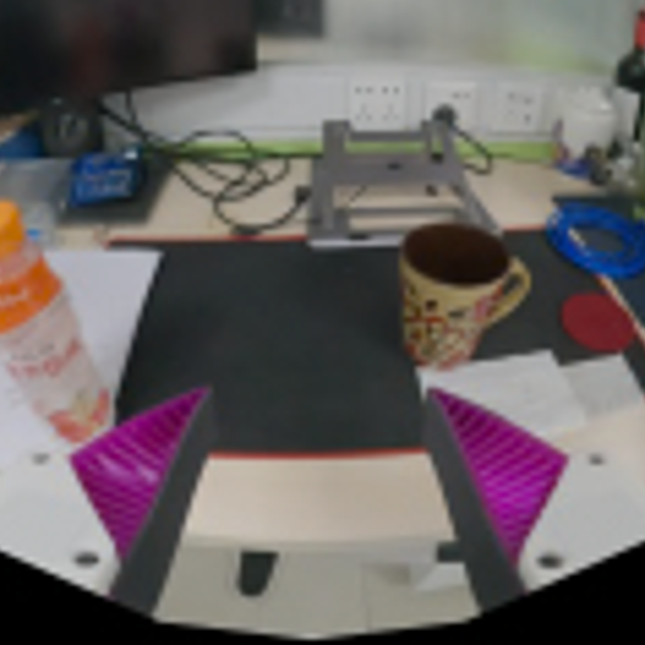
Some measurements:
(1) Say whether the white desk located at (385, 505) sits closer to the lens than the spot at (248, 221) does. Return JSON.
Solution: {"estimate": true}
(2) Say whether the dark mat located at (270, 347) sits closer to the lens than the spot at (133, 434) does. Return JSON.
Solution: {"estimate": false}
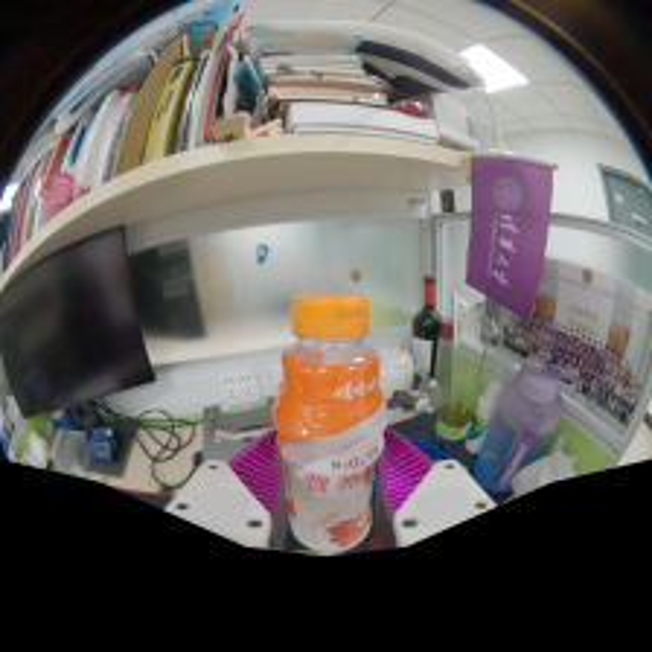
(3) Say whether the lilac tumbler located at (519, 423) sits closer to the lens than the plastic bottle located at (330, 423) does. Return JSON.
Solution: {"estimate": false}
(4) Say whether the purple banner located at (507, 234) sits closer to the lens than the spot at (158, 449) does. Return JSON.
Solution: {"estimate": true}
